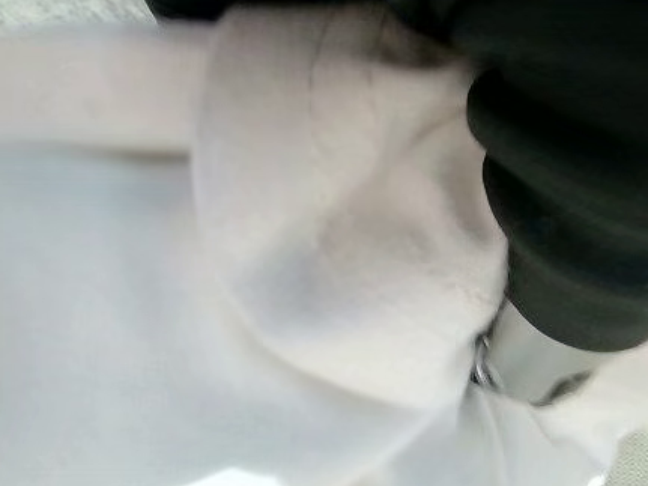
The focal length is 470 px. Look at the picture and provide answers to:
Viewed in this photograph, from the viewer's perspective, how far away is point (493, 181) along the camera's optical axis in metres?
0.06

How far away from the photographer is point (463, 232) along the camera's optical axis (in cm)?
6.3

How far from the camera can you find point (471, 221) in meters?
0.06

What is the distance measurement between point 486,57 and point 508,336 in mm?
39

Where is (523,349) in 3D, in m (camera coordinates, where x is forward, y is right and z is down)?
(0.069, 0.031, 0.016)

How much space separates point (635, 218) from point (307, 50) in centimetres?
4.4

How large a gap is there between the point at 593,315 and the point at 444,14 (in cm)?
4.2

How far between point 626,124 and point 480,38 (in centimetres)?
1.8

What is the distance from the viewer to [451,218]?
0.205 feet

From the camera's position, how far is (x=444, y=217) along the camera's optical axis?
6.2cm

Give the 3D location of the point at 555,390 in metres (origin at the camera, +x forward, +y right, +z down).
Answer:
(0.077, 0.041, 0.026)

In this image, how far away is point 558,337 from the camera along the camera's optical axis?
0.06 meters

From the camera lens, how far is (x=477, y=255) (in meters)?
0.06

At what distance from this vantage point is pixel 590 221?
54mm

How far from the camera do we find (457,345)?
0.226ft

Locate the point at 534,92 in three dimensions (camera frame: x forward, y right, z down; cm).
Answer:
(5.4, 2.4, -1.7)
